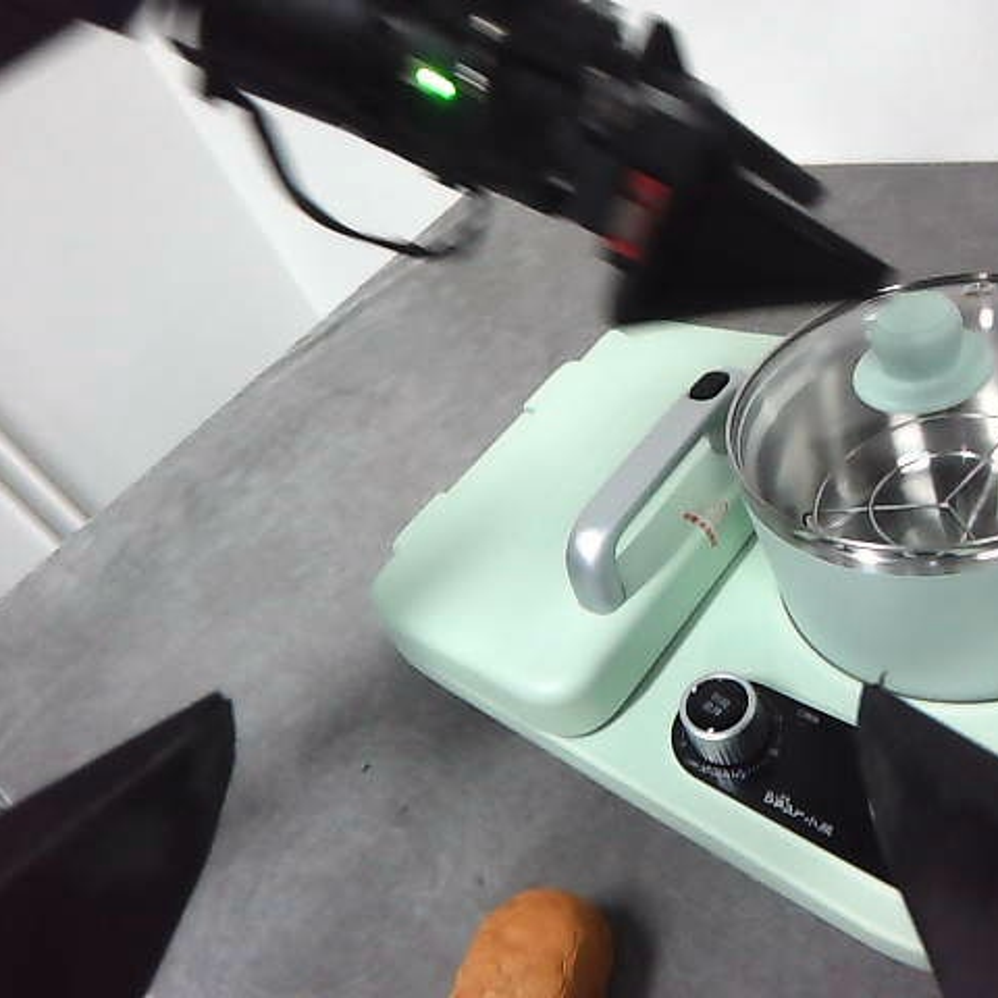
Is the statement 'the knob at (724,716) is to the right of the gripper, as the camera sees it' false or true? true
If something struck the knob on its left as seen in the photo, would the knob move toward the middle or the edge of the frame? the edge
